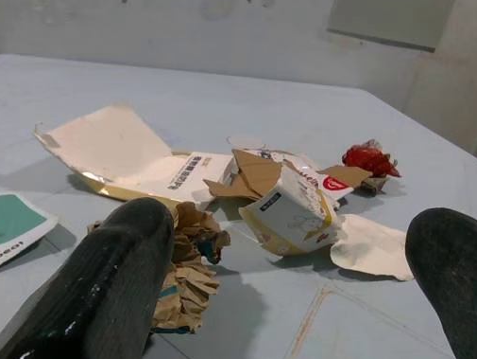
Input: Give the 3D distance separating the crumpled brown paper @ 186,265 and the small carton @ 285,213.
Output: 8.7 centimeters
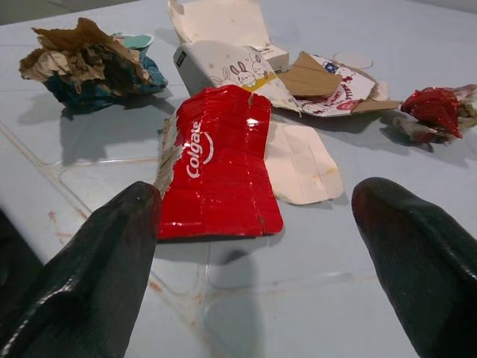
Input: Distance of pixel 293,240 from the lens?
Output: 18.1 centimeters
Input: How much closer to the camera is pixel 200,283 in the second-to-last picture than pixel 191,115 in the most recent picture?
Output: 3.9 centimeters
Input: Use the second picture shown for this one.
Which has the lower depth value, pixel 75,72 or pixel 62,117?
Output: pixel 75,72
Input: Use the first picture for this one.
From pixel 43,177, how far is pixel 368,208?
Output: 29.8 centimeters
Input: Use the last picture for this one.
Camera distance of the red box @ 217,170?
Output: 18.8 centimeters
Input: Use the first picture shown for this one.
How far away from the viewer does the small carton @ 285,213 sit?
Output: 24.8 centimeters
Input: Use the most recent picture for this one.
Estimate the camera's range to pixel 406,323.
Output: 7.5 centimeters
